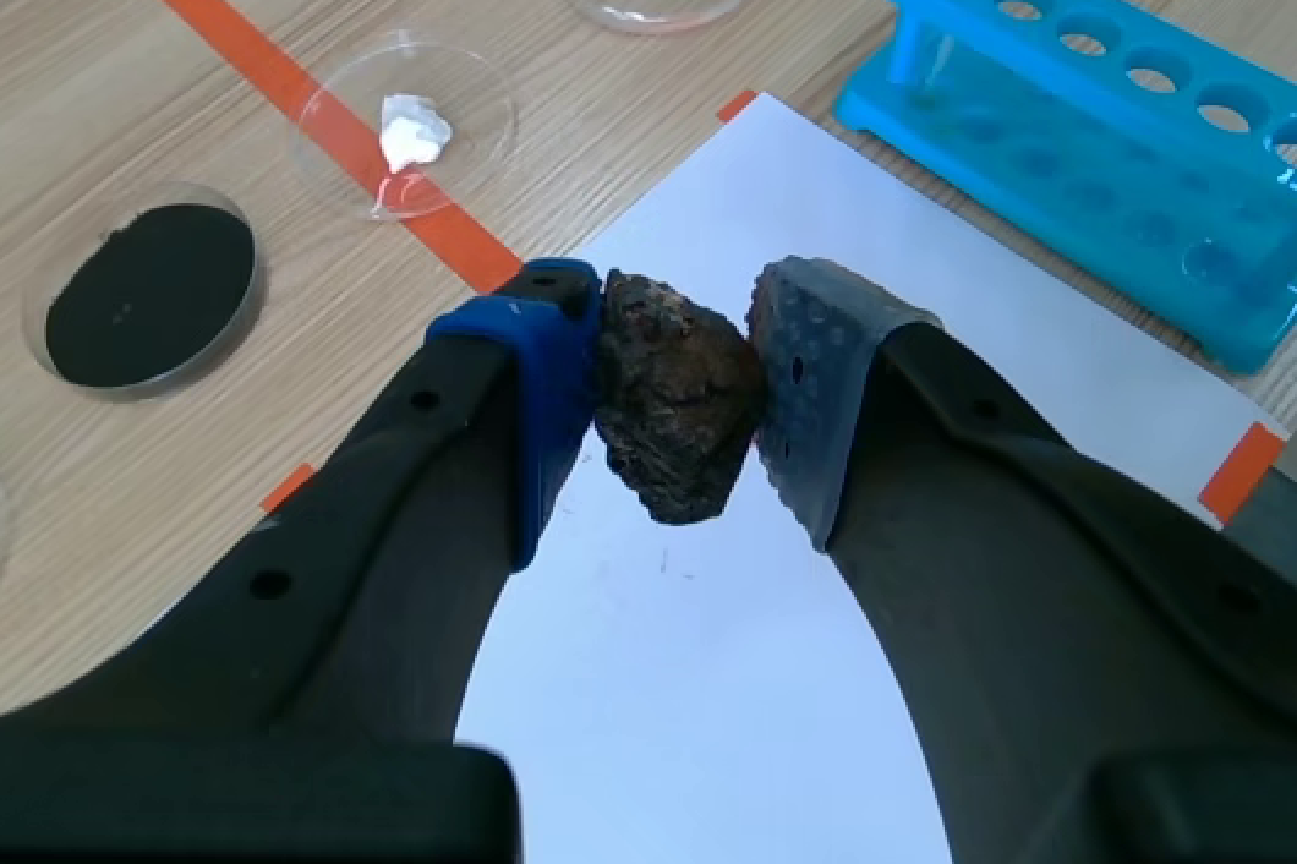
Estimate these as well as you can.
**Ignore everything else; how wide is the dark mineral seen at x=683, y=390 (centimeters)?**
Approx. 2.4 centimeters

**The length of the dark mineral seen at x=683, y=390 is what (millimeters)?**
Approx. 35 millimeters

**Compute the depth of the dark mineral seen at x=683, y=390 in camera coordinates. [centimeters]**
Approx. 13.9 centimeters

